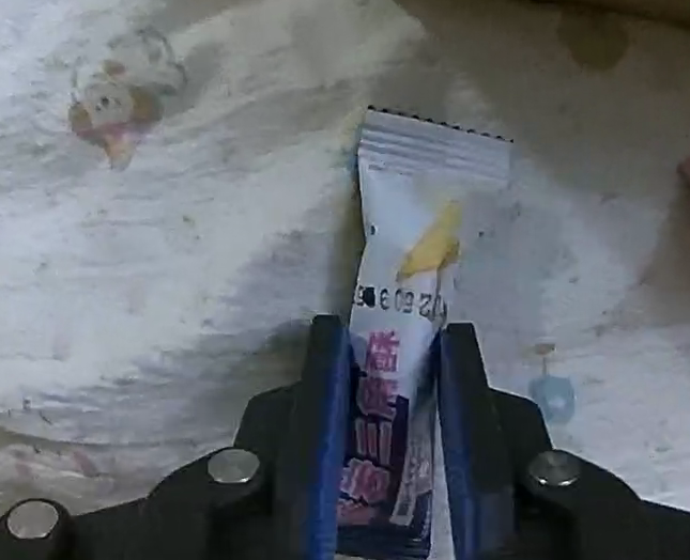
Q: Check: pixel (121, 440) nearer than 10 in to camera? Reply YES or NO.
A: YES
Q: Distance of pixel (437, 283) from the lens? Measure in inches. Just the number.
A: 4.9
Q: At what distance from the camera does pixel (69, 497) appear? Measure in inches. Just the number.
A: 4.7
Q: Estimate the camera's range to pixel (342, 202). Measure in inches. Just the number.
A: 5.0
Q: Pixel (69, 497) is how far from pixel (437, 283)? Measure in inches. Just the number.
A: 3.3
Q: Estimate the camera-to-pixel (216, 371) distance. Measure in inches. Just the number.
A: 4.8
